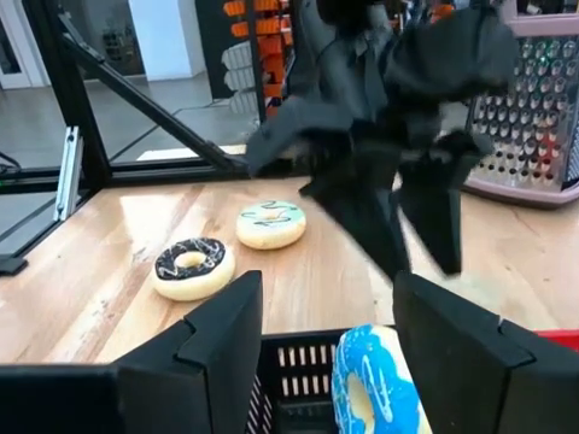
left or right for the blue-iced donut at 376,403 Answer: right
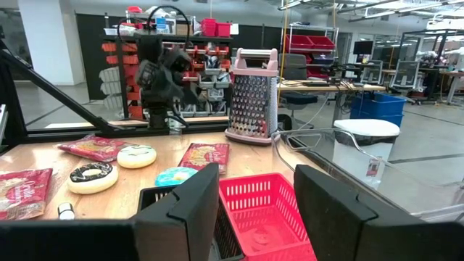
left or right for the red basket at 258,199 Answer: right
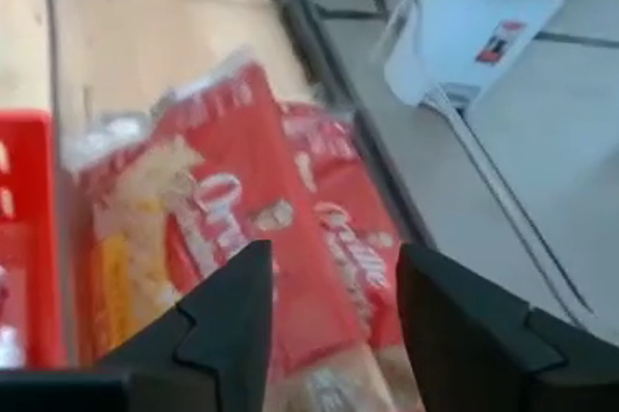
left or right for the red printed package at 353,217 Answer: right
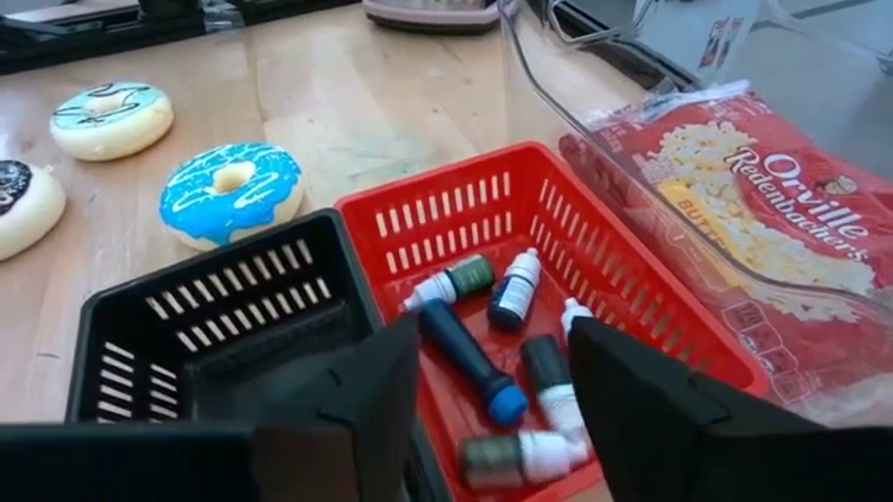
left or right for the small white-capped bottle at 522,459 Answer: right
